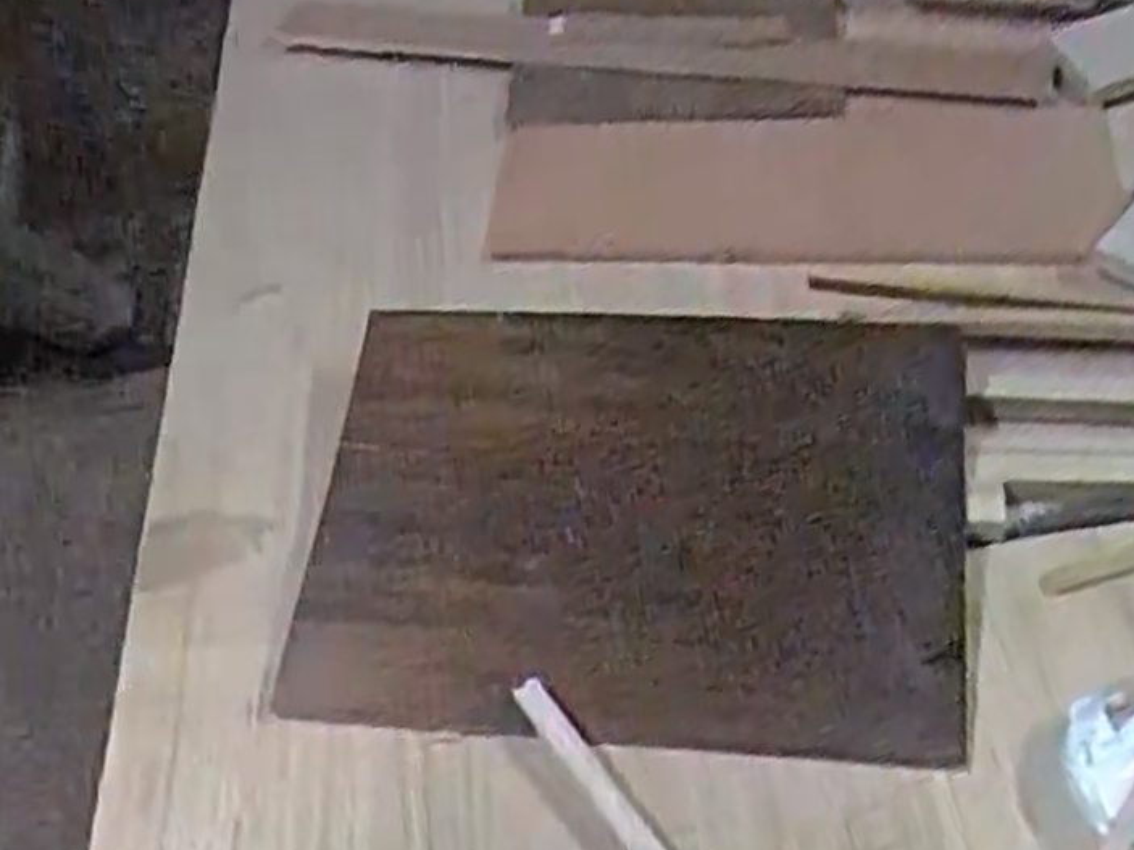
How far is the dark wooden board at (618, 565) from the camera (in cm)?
68.2
